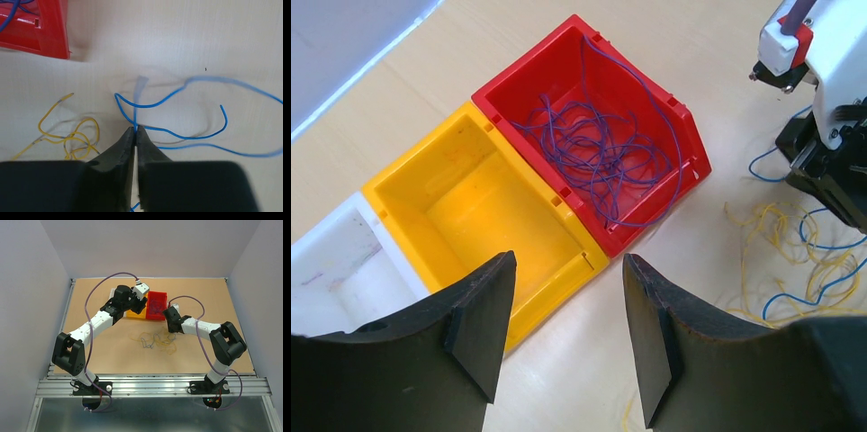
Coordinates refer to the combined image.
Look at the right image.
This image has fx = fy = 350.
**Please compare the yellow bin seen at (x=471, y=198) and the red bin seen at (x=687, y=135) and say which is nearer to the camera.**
the red bin

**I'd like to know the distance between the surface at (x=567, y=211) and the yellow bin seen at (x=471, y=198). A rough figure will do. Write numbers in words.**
fourteen centimetres

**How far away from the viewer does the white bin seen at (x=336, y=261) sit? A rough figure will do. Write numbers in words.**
thirty-three centimetres

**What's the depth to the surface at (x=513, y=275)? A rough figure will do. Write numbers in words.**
sixteen centimetres

